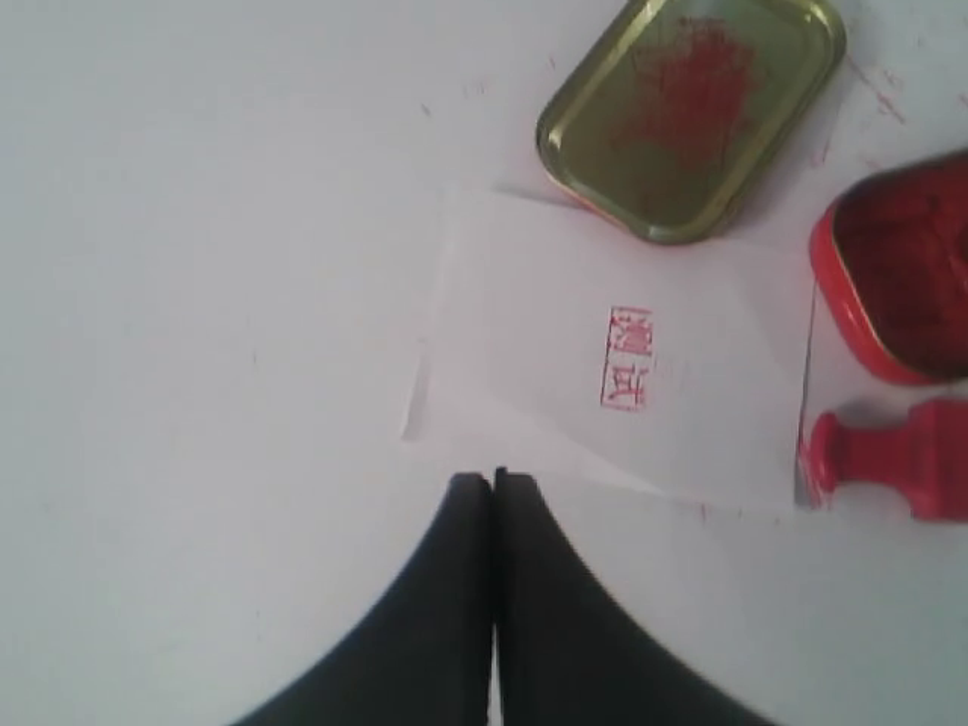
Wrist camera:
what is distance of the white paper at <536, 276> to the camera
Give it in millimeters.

Roughly 292 millimeters.

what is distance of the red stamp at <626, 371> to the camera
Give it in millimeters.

Roughly 281 millimeters.

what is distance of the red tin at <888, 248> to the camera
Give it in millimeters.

Roughly 285 millimeters.

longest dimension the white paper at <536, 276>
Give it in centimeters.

It's about 14.0 centimeters long.

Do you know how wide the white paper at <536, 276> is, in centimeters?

My estimate is 9.2 centimeters.

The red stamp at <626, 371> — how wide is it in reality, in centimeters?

I'd estimate 1.8 centimeters.

